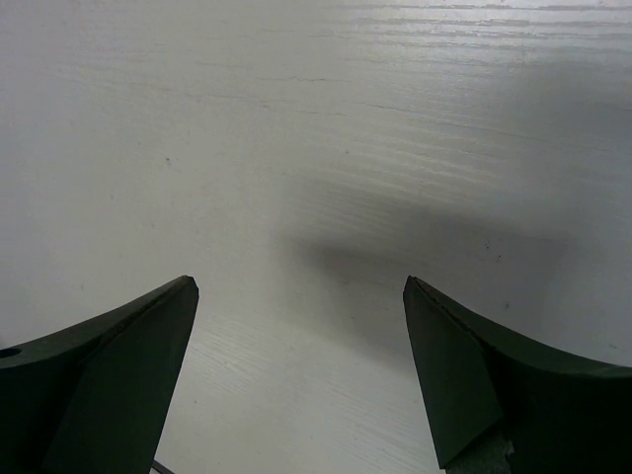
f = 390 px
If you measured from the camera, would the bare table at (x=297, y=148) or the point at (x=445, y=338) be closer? The point at (x=445, y=338).
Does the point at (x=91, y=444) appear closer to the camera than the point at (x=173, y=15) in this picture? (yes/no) Yes.
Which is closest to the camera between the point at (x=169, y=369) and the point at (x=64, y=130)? The point at (x=169, y=369).
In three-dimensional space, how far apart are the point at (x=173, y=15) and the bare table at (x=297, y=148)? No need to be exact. About 9 cm.
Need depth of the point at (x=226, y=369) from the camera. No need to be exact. About 28 cm.
